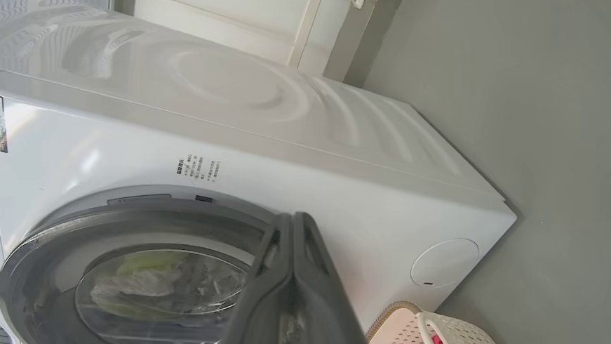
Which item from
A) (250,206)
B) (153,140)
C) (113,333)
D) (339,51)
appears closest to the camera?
(153,140)

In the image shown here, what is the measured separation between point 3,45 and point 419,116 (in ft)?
2.295

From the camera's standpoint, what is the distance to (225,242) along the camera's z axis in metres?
0.395

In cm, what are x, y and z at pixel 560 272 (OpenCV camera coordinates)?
(31.3, 12.3, 43.8)

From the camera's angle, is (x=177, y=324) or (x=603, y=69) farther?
(x=177, y=324)

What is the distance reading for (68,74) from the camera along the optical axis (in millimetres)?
382

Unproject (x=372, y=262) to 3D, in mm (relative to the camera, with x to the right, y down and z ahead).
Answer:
(94, 127, 495)

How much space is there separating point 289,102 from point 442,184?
10.13 inches

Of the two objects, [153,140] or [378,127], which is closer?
[153,140]

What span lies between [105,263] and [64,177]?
131 millimetres

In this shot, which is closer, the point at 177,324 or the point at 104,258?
the point at 104,258

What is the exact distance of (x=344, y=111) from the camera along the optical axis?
59.9 cm

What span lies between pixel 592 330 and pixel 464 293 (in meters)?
0.190

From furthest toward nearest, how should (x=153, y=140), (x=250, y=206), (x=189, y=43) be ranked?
(x=189, y=43) > (x=250, y=206) > (x=153, y=140)

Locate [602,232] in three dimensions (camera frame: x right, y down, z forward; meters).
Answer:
(0.336, 0.068, 0.402)

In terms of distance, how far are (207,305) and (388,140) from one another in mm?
390

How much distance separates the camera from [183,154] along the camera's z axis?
36.2cm

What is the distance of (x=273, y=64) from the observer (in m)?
0.691

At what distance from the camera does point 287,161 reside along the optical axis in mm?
398

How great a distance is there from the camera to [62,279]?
421 mm

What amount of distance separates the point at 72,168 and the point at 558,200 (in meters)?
0.590

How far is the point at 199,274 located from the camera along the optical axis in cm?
48.9

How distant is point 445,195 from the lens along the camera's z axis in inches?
18.40
